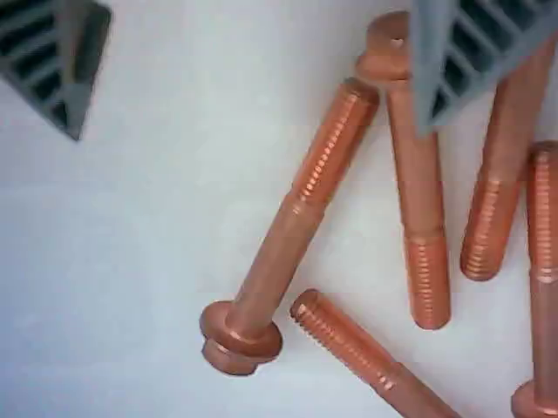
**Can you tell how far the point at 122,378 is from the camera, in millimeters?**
The camera is 146 mm from the point at 122,378.

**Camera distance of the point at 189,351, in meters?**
Around 0.146 m.

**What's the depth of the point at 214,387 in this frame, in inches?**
It's about 5.7 in away.

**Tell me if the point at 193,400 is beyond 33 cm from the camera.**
no

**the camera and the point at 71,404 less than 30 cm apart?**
yes

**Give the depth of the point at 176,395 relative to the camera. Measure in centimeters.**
About 14.5 cm from the camera.

